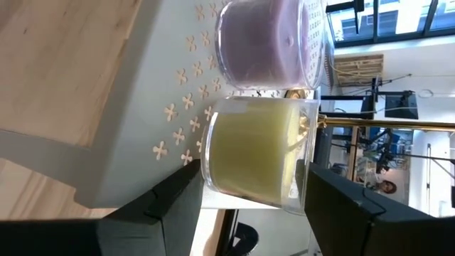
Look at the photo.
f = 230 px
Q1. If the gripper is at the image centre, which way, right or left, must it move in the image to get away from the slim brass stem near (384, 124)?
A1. left

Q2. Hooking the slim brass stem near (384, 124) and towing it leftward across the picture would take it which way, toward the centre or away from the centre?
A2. toward the centre

